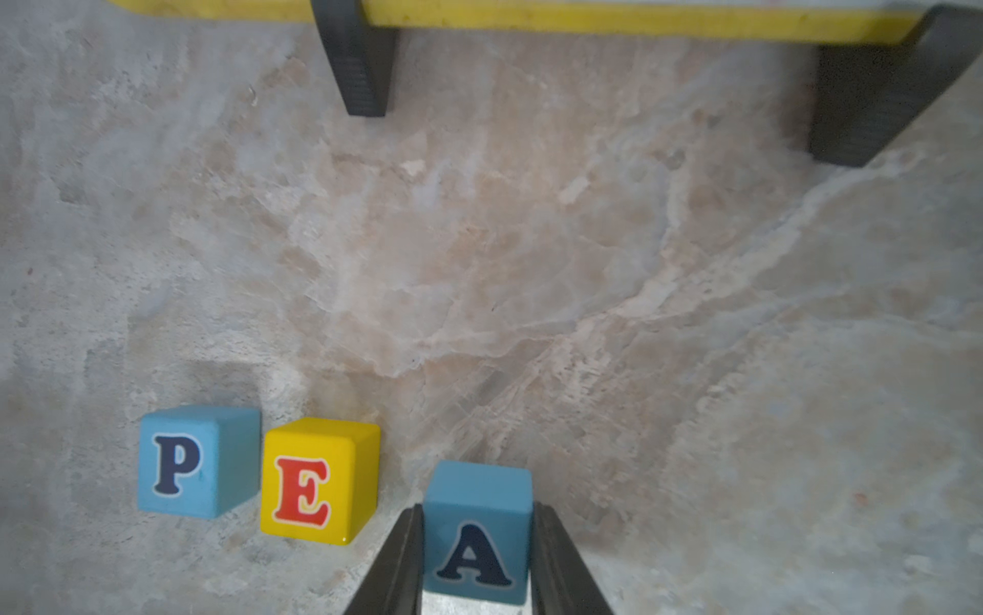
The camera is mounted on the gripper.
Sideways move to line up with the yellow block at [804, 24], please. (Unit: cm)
8 right

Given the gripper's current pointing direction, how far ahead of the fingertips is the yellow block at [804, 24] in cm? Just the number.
4

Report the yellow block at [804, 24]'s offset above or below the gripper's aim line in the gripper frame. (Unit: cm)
11 up

